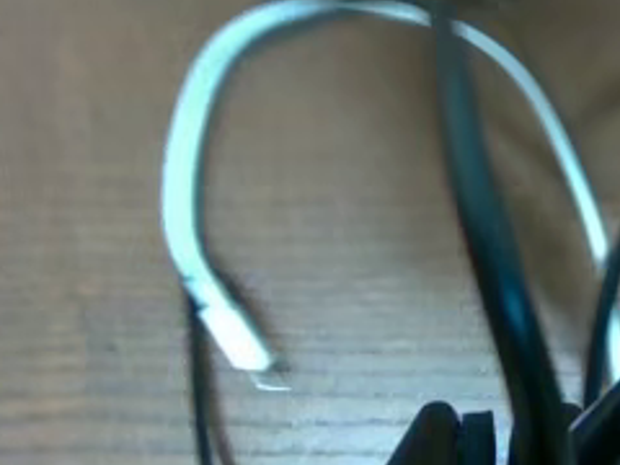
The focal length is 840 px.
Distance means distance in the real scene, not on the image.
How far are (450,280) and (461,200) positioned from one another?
0.021 metres

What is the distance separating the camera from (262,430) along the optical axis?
0.719ft

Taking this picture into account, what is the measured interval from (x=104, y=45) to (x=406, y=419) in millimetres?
121

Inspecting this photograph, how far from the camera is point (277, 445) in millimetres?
218

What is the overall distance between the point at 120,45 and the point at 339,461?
0.118m

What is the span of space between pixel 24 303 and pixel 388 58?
109mm

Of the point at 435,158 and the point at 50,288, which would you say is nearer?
the point at 435,158

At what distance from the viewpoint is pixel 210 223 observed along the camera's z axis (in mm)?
221

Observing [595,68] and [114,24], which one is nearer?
[595,68]

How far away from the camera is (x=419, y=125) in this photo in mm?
209

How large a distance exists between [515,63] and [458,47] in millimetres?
15

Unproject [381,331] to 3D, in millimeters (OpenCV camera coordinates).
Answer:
(18, 24, 212)

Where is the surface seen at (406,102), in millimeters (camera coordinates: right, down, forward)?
(24, -33, 210)

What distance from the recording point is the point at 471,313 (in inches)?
8.17

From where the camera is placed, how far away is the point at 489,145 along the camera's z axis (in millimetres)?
205

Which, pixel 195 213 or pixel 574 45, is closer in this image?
pixel 574 45

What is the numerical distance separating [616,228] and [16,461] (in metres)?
0.159

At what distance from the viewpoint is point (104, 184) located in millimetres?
227

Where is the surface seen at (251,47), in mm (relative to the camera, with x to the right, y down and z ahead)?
(-14, -47, 218)

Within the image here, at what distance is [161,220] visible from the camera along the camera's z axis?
0.734 ft

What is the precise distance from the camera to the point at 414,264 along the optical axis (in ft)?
0.689
